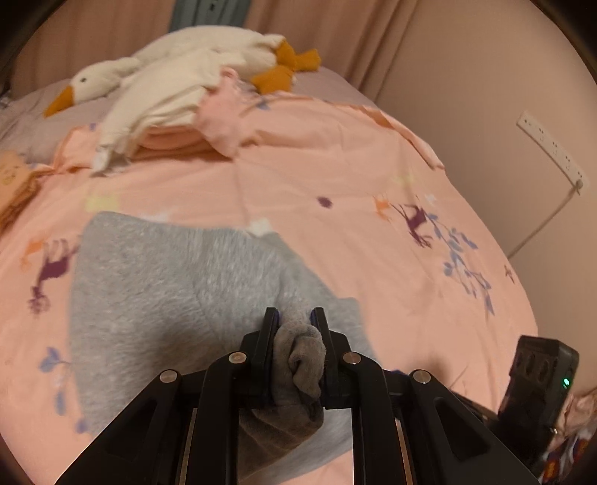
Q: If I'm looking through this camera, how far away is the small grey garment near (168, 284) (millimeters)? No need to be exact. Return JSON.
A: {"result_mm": 129}
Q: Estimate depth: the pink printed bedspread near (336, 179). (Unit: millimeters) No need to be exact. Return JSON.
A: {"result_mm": 405}
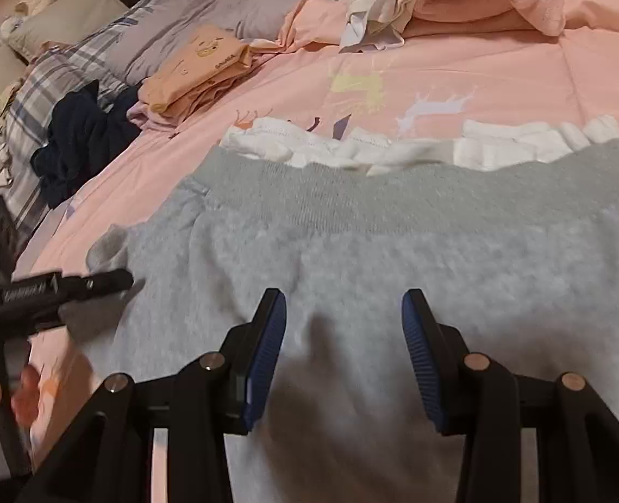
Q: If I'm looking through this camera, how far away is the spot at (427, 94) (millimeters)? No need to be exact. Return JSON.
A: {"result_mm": 262}
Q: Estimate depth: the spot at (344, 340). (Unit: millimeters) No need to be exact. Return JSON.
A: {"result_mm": 147}
